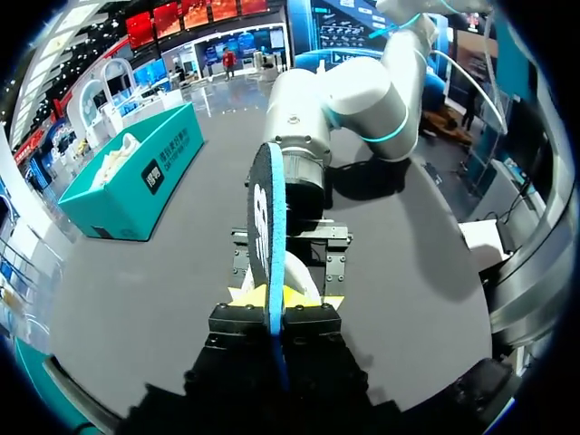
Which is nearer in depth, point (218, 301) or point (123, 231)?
point (218, 301)
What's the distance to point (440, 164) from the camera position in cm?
156.0
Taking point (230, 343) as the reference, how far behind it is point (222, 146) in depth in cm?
43.0
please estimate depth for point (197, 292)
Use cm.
23.9
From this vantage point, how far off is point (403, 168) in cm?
38.1
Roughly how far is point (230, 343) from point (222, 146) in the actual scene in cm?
52.2
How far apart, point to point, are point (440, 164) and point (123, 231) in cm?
253.8
